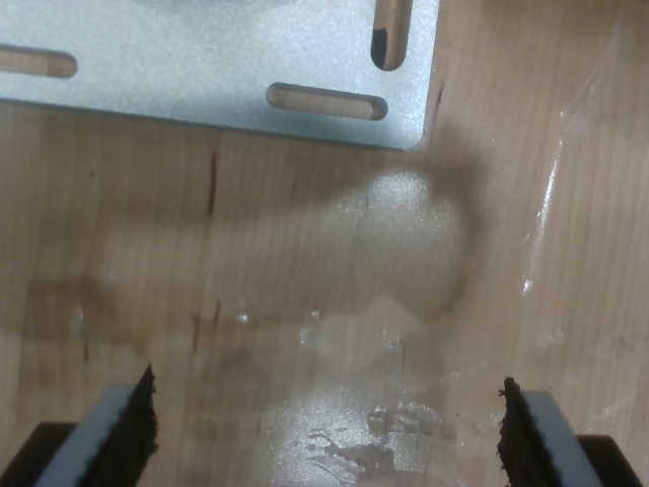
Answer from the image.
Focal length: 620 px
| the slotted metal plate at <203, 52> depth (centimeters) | 15.3 |
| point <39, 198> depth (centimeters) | 15.6 |
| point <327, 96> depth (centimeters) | 16.0 |
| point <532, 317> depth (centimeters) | 17.9 |
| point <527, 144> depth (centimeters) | 17.2 |
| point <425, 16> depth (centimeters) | 15.8 |
